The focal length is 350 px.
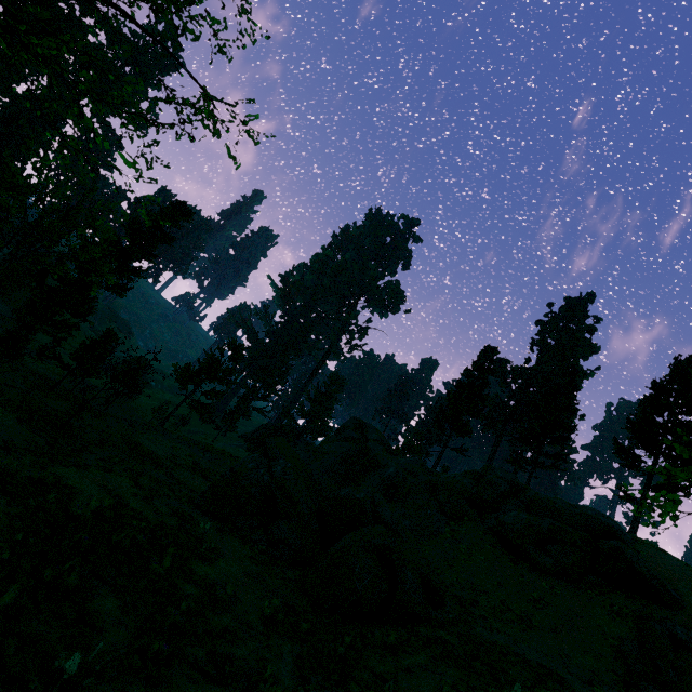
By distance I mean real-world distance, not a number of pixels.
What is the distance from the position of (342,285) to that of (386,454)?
154 feet

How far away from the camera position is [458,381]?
38.5 m

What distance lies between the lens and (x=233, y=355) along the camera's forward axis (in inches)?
1423

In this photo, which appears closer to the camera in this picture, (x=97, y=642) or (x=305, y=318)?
(x=97, y=642)

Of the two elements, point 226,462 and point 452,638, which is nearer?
point 452,638

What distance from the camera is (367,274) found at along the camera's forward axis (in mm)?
67375

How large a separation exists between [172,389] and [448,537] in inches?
2359

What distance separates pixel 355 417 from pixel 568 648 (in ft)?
82.8

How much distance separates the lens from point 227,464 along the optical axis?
32844 millimetres

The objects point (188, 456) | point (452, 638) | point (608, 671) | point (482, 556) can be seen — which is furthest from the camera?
point (188, 456)

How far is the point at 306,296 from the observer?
7581cm

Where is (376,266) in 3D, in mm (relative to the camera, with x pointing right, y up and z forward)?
(6279, 16193, 70500)

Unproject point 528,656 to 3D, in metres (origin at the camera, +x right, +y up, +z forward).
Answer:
(6.83, -11.65, 12.97)

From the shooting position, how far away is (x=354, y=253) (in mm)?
72062

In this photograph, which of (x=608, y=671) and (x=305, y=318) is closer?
(x=608, y=671)

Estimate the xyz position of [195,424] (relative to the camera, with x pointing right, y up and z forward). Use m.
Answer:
(-25.00, -12.99, 57.34)

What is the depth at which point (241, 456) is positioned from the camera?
38.9 metres

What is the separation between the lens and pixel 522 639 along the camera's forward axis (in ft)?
47.3

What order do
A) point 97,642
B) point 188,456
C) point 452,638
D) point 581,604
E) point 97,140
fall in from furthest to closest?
point 188,456 → point 581,604 → point 452,638 → point 97,140 → point 97,642

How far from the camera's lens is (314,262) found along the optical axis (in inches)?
3061

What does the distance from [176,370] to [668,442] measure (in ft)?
115

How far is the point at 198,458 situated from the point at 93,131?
87.7 ft

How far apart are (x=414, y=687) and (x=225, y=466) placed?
26398 mm
